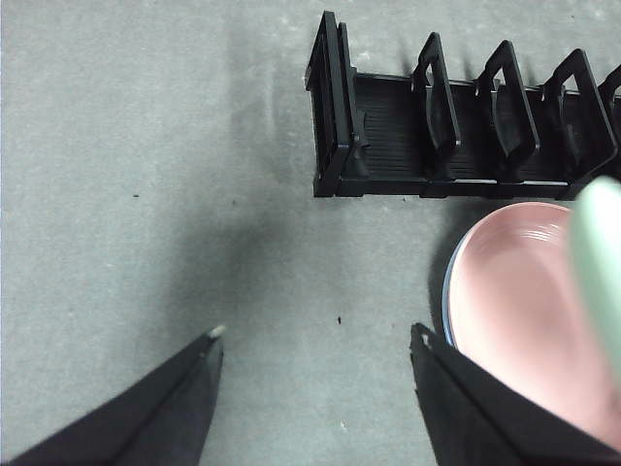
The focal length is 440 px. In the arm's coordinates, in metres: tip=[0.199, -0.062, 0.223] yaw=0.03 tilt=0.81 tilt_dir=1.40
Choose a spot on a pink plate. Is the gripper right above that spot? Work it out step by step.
Pink plate: at (514, 291)
Spot straight below the gripper: (261, 398)
Error right in the picture ~ 0.205 m
Error up in the picture ~ 0.085 m
Picture right, in the arm's axes = (cos(yaw), sin(yaw)) = (cos(0.03), sin(0.03)) = (1.000, 0.030)
Picture up, in the arm's axes = (-sin(yaw), cos(yaw)) = (-0.030, 1.000)
Move = error right * picture right + error up * picture up = 0.205 * (1.000, 0.030) + 0.085 * (-0.030, 1.000) = (0.202, 0.091) m
New position = tip + move = (0.199, -0.062) + (0.202, 0.091) = (0.401, 0.029) m
Length of the move = sqrt(0.202**2 + 0.091**2) = 0.222 m
Lined up (within 0.02 m)? 0.222 >= 0.02, so no
